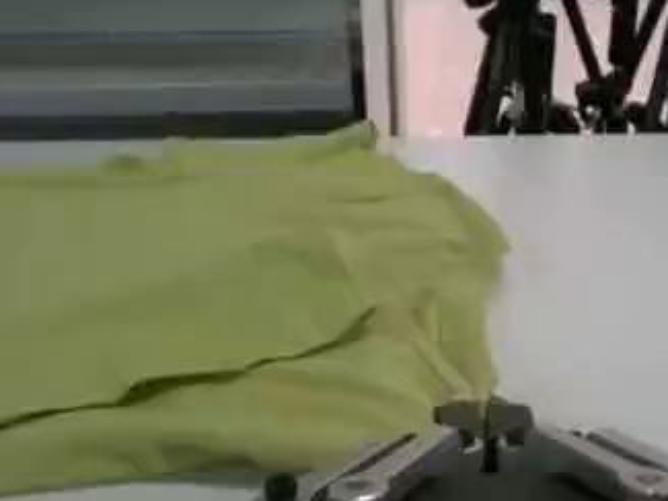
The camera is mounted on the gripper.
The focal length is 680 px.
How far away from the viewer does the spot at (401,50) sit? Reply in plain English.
Measured from the camera, the spot at (401,50) is 126.5 centimetres away.
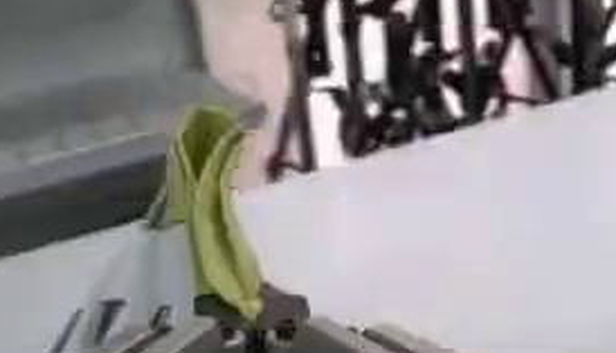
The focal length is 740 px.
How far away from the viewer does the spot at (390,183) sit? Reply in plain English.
Measured from the camera, the spot at (390,183) is 63.8 centimetres away.
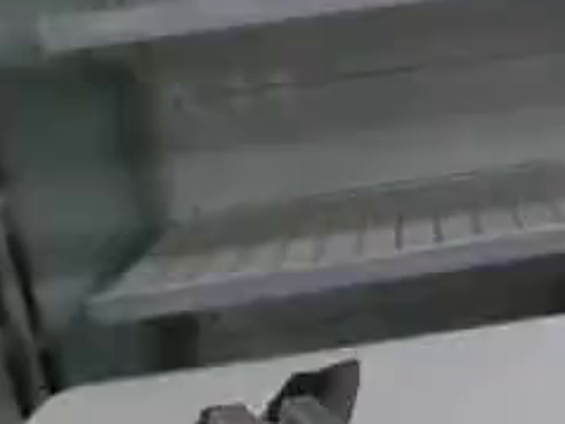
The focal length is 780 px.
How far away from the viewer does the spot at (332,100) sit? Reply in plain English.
Measured from the camera, the spot at (332,100) is 138.3 centimetres away.
